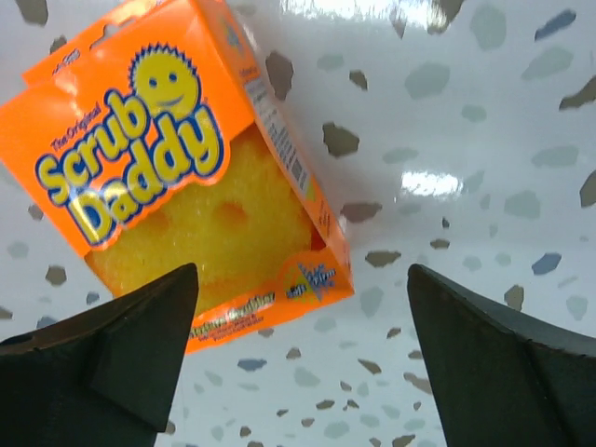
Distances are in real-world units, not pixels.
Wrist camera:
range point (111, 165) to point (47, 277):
12.6 centimeters
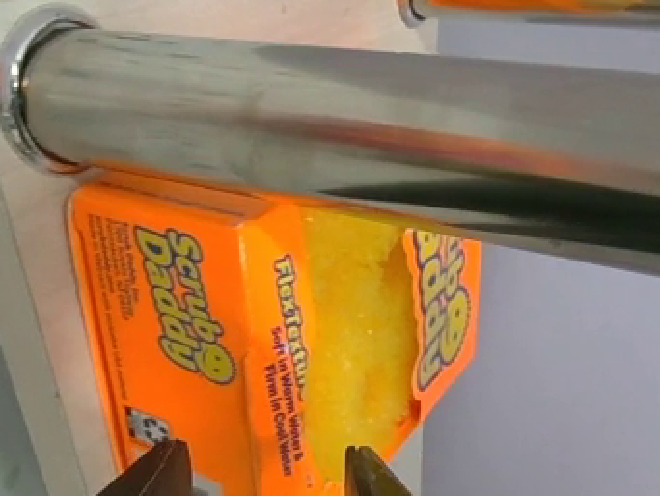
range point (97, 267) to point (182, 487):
4.8 centimeters
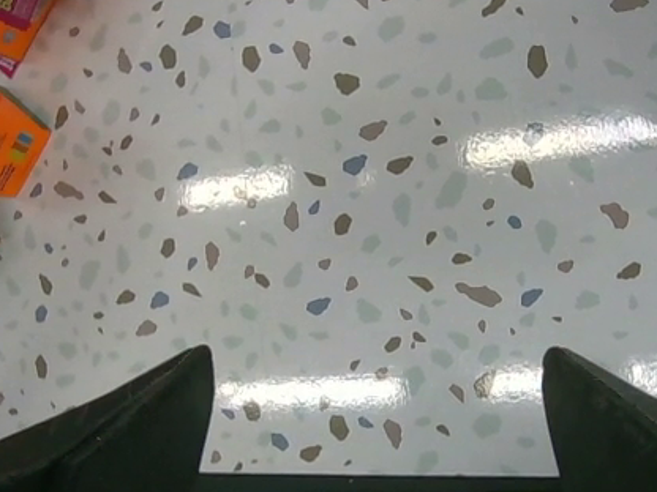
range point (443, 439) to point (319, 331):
11.5 centimeters
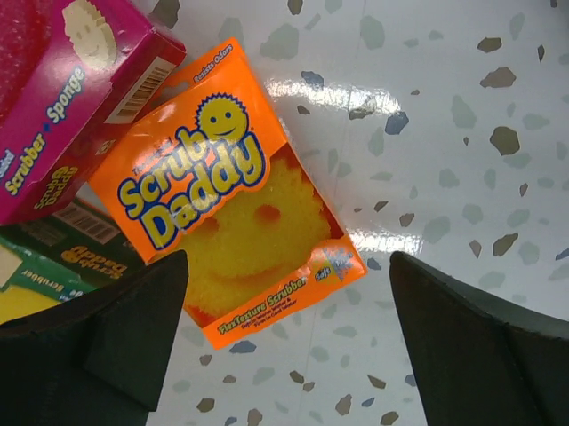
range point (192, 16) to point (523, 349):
21.6 centimeters
